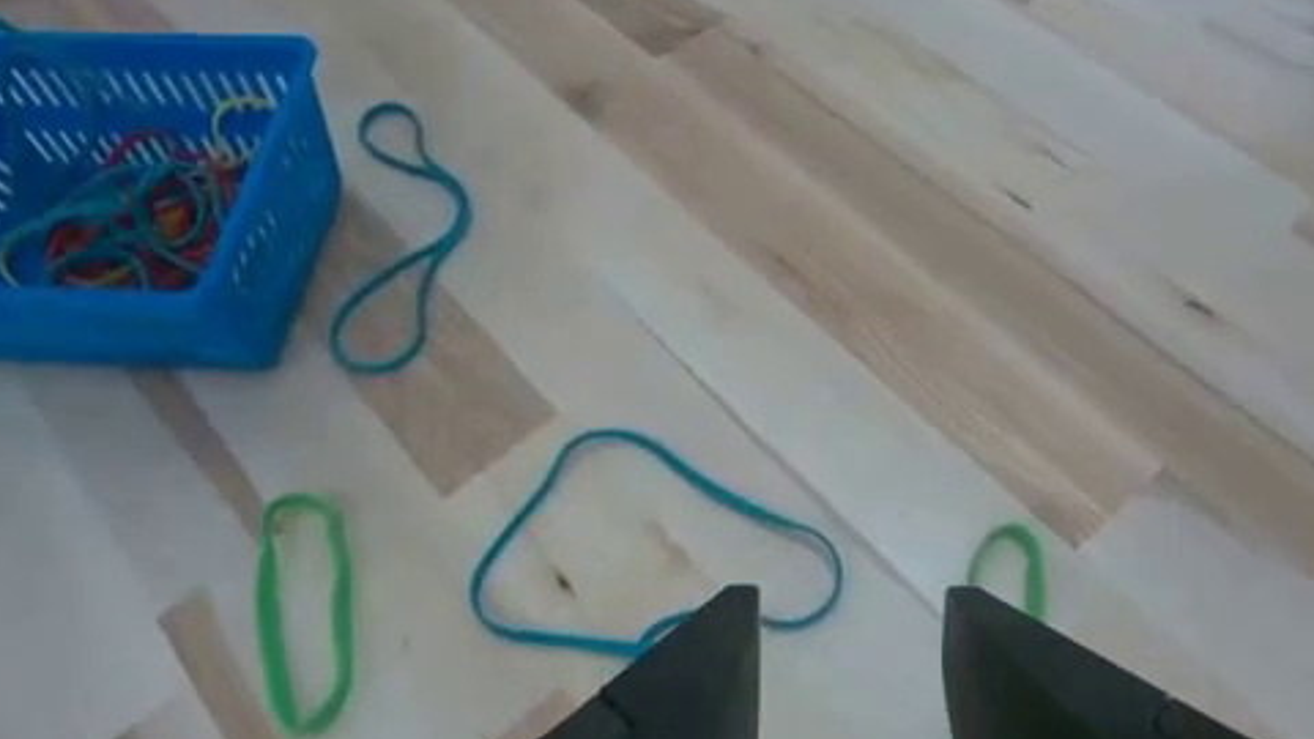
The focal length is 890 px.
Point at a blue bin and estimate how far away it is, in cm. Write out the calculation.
Location: (15, 102)
Opposite edges: (111, 363), (116, 37)
Apparent size = √((116 - 111)² + (363 - 37)²) = 326 px
True size ≈ 11.5 cm
Distance = focal length × true size / apparent size = 890 × 11.5 / 326 = 31.4 cm
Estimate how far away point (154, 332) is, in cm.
27.4
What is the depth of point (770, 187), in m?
0.340
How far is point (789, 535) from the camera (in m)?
0.275
